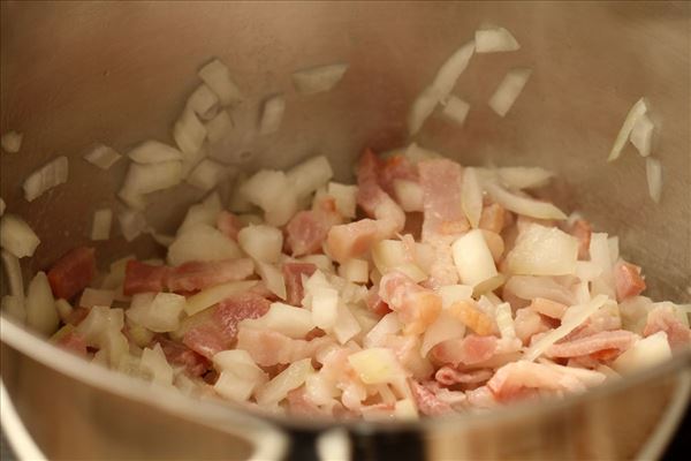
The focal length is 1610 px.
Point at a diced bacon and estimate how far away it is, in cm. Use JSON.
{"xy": [530, 379], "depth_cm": 37.4}
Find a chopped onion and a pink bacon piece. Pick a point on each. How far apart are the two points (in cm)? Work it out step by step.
Chopped onion: pixel (566, 325), depth ≈ 39.2 cm
Pink bacon piece: pixel (409, 301), depth ≈ 38.6 cm
Difference in the image plane ≈ 3.9 cm
Depth difference = 39.2 - 38.6 = 0.6 cm
Straight-line distance = sqrt(difference in the image plane^2 + depth difference^2) = sqrt(3.9^2 + 0.6^2) = 3.9 cm
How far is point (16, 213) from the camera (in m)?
0.398
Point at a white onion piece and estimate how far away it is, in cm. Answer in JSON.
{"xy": [523, 203], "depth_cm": 42.5}
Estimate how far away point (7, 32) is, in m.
0.380
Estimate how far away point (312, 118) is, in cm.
43.5
